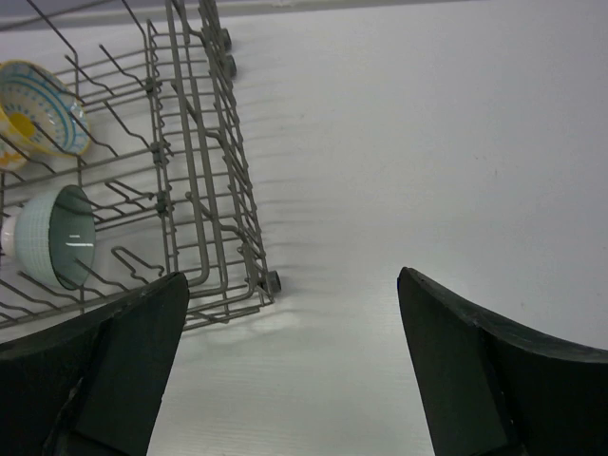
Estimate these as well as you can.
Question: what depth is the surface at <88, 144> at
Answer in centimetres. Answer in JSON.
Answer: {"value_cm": 51.0}

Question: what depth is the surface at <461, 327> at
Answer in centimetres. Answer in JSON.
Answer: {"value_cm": 9.1}

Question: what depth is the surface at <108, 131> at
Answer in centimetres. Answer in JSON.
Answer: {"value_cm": 51.6}

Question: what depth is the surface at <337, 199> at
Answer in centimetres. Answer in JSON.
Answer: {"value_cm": 48.2}

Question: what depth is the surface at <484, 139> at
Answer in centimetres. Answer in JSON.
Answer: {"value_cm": 48.4}

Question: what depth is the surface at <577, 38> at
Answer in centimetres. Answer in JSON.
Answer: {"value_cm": 51.4}

